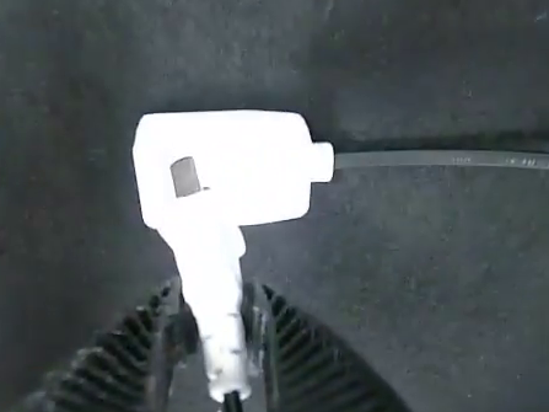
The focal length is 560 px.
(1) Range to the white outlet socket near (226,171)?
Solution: 6.0 inches or so.
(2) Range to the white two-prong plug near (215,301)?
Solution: 5.0 inches or so.
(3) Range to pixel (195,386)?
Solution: 9.0 inches or so.
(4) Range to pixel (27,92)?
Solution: 6.3 inches or so.
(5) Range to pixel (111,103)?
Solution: 6.3 inches or so.
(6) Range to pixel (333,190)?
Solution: 7.0 inches or so.
